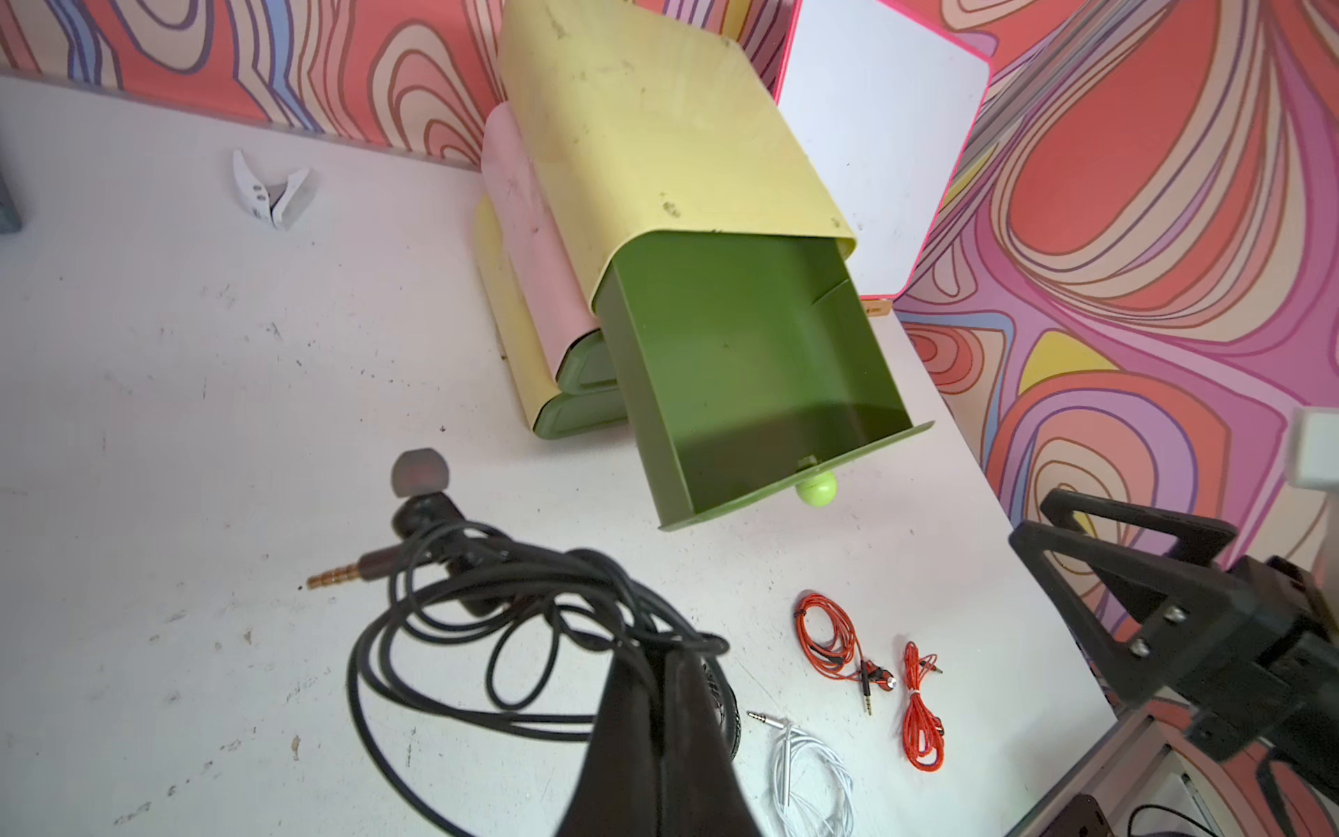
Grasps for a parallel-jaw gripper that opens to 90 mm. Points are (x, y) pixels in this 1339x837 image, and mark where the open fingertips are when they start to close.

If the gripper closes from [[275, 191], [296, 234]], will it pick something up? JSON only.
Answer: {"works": true}

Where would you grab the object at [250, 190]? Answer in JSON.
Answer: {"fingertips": [[213, 197], [338, 205]]}

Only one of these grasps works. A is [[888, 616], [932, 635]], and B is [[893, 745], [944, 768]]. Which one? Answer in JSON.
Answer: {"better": "B", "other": "misses"}

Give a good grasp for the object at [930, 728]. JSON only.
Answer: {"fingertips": [[887, 725], [946, 713]]}

